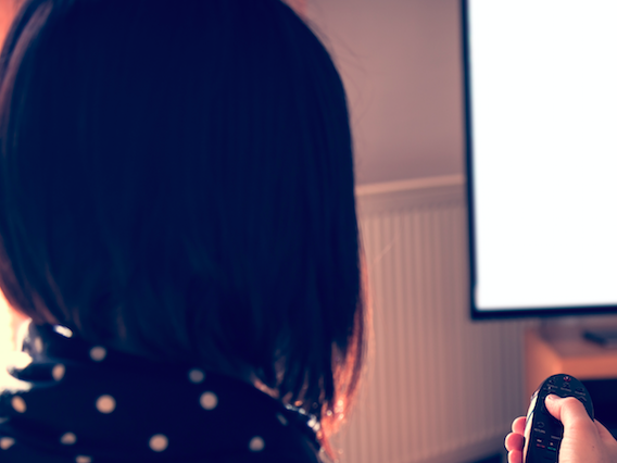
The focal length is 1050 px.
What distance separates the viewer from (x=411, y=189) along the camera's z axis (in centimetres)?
271

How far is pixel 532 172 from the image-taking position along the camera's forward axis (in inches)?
96.5

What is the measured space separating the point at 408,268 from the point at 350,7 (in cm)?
73

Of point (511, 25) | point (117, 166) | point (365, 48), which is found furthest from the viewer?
point (365, 48)

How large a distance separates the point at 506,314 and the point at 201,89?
76.9 inches

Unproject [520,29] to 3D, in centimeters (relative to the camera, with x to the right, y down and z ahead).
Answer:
(49, -47, 241)

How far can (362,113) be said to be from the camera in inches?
114

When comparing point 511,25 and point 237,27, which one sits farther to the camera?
point 511,25

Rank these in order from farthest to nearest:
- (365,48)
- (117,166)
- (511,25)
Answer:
1. (365,48)
2. (511,25)
3. (117,166)

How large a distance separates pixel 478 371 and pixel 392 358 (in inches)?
12.6

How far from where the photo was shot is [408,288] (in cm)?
271

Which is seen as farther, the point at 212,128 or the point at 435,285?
the point at 435,285

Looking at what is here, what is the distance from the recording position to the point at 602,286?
2466mm

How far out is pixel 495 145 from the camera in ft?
8.05

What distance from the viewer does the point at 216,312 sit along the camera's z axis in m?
0.67

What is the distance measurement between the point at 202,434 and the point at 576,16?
2.01m

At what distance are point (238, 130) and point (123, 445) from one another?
7.7 inches

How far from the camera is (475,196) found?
2472 mm

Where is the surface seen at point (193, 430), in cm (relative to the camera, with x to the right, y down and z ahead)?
(-6, 11, 60)

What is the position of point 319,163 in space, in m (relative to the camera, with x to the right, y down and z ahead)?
(0.01, -0.04, 0.68)

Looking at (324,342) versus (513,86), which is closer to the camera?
(324,342)

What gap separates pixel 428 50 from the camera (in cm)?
300

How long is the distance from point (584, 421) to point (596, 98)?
1571 millimetres
